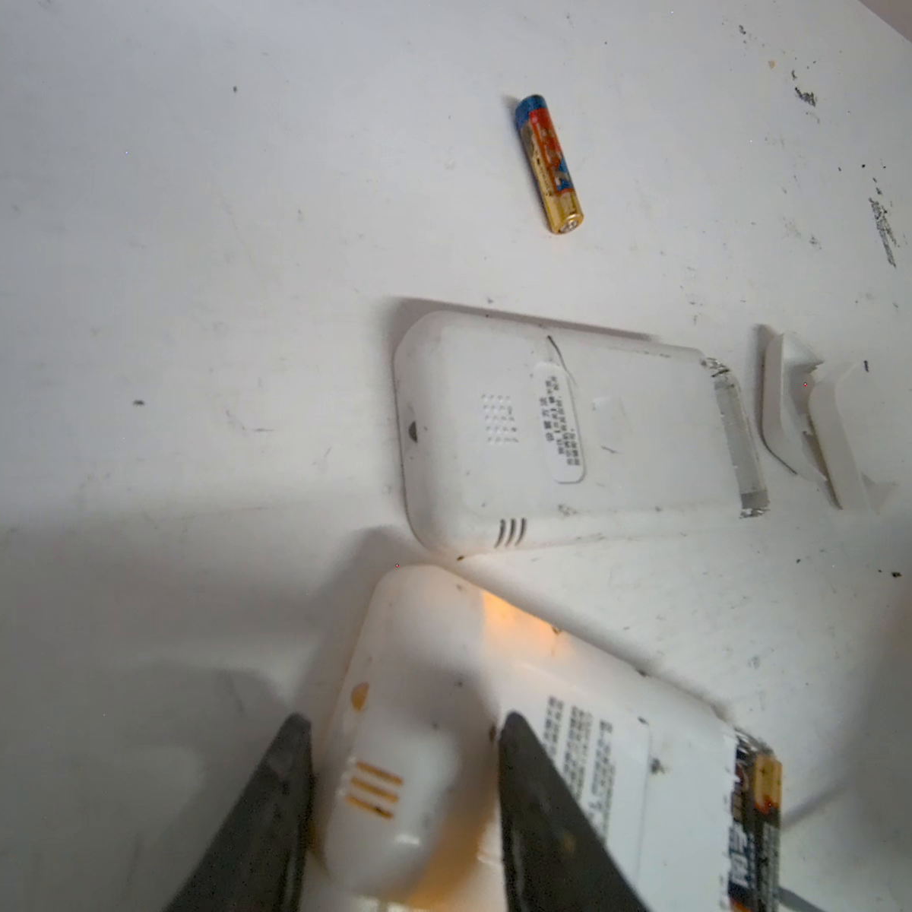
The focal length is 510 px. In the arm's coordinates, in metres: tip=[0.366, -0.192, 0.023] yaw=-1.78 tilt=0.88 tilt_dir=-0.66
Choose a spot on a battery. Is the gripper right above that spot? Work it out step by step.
Battery: at (535, 125)
Going straight down, the gripper lands at: (398, 741)
Gap right in the image ≈ 0.050 m
Gap up in the image ≈ 0.161 m
Image right, in the arm's axes = (cos(yaw), sin(yaw)) = (cos(-1.78), sin(-1.78)) = (-0.208, -0.978)
Image up, in the arm's axes = (-sin(yaw), cos(yaw)) = (0.978, -0.208)
Move = gap right · image right + gap up · image up = 0.050 · (-0.208, -0.978) + 0.161 · (0.978, -0.208) = (0.147, -0.082) m
Target = tip + move = (0.366, -0.192) + (0.147, -0.082) = (0.513, -0.274) m
Distance to move = √(0.147² + (-0.082)²) = 0.168 m
Lined up (within 0.02 m)? 0.168 ≥ 0.02, so no
